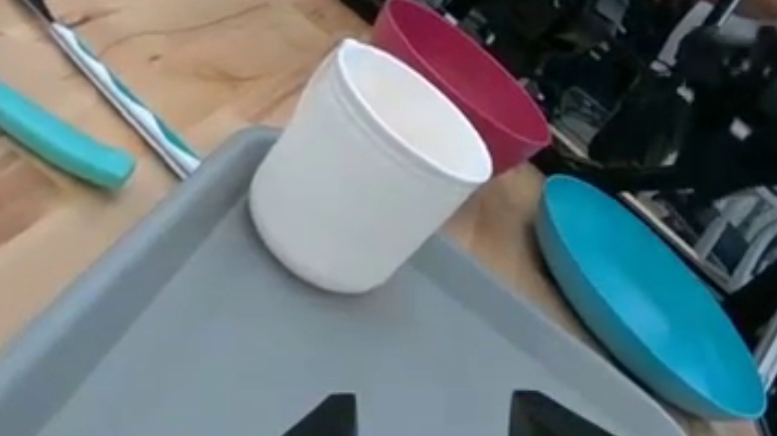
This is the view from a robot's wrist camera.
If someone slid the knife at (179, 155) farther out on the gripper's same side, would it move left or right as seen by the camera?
left

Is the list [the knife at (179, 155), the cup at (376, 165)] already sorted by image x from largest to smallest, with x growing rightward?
no

